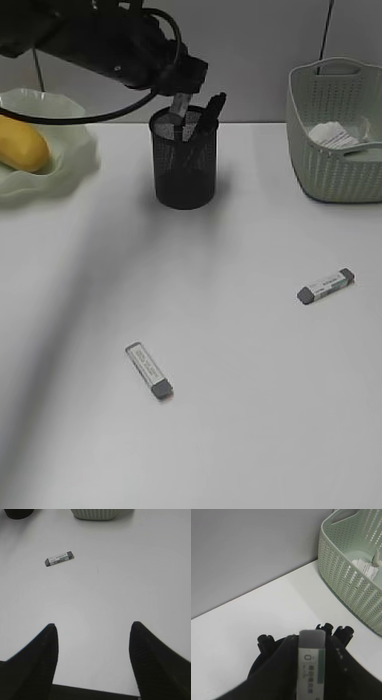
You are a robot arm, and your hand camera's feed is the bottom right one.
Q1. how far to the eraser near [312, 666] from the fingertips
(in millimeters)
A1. Distance is 17 millimeters.

